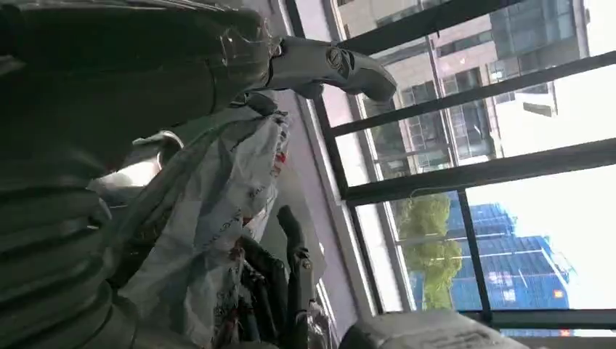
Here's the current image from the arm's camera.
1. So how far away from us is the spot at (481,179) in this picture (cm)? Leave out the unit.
213.8
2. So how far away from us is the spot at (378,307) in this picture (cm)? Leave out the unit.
262.6
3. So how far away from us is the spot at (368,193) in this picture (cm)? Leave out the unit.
245.4
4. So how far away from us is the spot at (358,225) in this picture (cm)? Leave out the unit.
254.0
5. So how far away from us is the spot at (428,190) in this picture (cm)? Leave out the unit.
229.3
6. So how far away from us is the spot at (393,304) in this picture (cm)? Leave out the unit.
266.7
